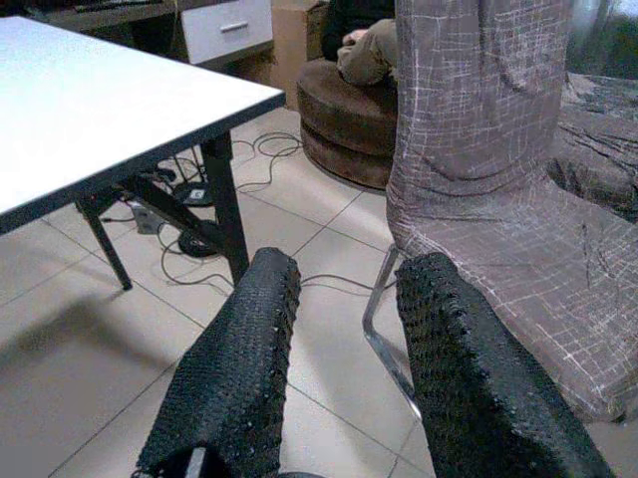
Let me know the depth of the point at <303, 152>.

171 cm

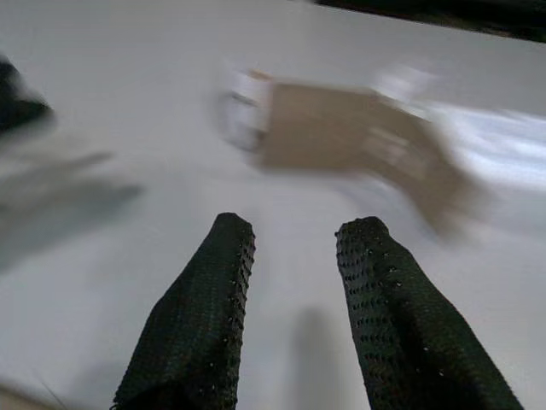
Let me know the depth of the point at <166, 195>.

21 cm

